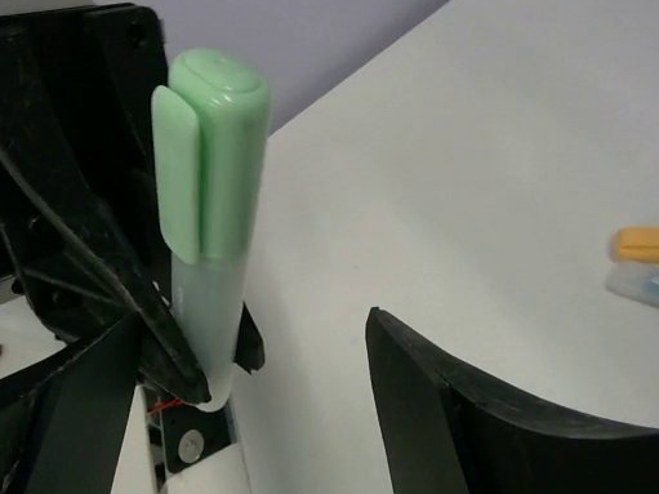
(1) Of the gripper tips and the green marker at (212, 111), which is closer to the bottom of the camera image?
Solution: the gripper tips
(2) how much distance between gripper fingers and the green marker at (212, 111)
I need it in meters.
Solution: about 0.069 m
